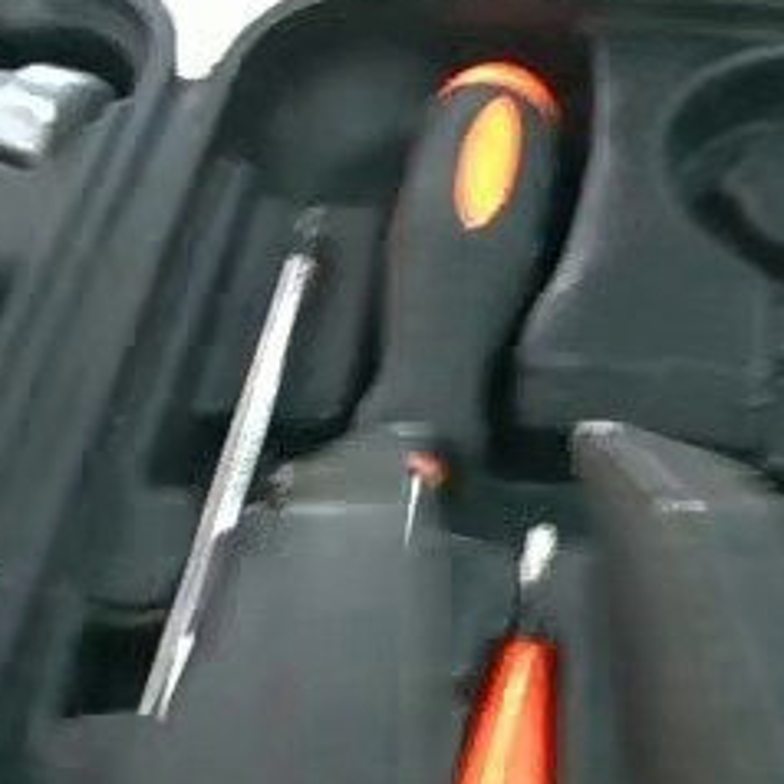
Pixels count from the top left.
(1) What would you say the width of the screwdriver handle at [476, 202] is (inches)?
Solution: 0.9 in
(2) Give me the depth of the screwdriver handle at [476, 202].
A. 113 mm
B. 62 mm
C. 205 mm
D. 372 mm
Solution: C. 205 mm
